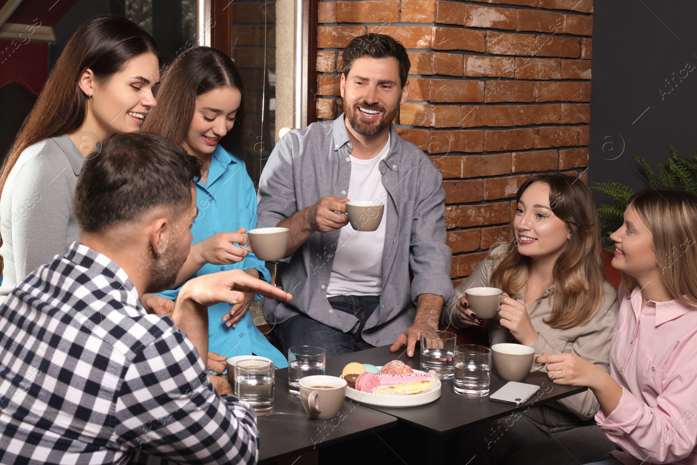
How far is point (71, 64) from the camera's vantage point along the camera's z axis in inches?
79.0

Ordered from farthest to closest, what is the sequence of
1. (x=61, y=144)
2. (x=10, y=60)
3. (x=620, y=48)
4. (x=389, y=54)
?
(x=620, y=48) > (x=389, y=54) > (x=10, y=60) > (x=61, y=144)

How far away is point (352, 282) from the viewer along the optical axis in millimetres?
2734

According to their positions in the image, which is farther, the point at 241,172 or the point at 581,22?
the point at 581,22

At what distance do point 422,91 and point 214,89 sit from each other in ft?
3.33

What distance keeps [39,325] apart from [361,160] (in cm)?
184

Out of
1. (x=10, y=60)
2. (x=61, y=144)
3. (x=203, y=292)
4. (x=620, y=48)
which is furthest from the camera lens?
(x=620, y=48)

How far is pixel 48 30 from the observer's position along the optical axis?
238cm

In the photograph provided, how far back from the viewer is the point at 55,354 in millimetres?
1131

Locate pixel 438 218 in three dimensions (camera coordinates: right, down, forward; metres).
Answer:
(0.38, -0.06, 2.82)

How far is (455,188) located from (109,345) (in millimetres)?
2253

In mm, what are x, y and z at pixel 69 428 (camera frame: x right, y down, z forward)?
(-467, 328, 1115)

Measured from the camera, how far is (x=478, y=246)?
3299 millimetres

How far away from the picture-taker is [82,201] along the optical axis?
4.22 ft

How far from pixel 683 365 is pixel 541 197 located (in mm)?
788

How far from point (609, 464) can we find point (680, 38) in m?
2.38

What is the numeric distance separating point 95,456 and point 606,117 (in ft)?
11.0

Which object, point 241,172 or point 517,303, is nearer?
point 517,303

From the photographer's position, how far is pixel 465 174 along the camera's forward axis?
317 cm

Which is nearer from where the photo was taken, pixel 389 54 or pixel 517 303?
pixel 517 303

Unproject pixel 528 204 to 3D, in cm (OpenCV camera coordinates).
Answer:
(66, -10, 245)

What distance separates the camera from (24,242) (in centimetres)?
185

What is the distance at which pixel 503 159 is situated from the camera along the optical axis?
10.9 ft
